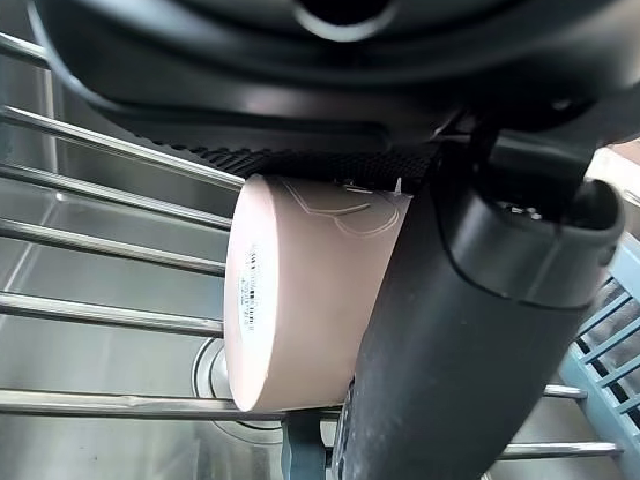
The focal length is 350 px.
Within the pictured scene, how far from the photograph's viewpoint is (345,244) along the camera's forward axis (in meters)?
0.093

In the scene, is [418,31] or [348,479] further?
[348,479]

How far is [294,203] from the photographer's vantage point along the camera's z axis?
0.309 ft

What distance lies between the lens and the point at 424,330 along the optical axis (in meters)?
0.065

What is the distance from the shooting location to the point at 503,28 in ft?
0.139

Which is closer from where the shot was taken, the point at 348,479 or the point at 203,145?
the point at 203,145

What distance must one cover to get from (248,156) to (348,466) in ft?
0.291

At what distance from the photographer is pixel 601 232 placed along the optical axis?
50 millimetres

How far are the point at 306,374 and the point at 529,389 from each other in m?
0.053

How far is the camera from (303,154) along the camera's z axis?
0.279ft

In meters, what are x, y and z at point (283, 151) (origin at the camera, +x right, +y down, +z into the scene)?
(-0.008, -0.019, 0.078)

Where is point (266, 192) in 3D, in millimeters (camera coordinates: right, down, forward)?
(-14, -13, 98)

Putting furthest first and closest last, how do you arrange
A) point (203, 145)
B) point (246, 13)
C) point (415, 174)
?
point (415, 174)
point (203, 145)
point (246, 13)

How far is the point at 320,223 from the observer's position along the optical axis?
0.305 feet

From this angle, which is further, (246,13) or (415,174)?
(415,174)

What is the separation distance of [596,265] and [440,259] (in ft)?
0.081

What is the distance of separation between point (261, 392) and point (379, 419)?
0.109 feet

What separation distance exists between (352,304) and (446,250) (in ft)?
0.126

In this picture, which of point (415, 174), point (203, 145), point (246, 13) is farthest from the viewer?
point (415, 174)

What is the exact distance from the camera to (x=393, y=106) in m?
0.054

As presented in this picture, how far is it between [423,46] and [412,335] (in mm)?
50

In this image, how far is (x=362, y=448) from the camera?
0.292ft

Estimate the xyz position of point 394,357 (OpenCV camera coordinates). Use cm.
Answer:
(1.6, 2.5, 7.2)
